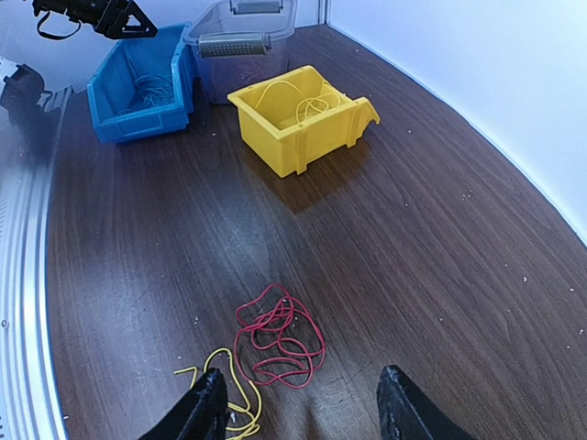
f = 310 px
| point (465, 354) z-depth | 26.2 cm |
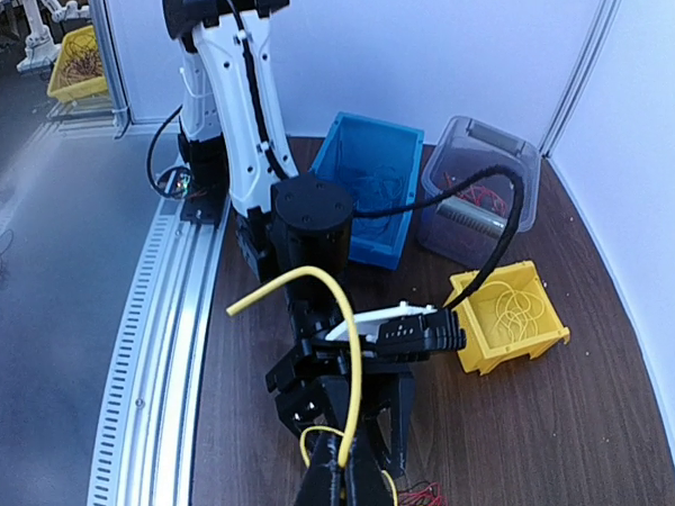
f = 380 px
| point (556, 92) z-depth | 73.7 cm |
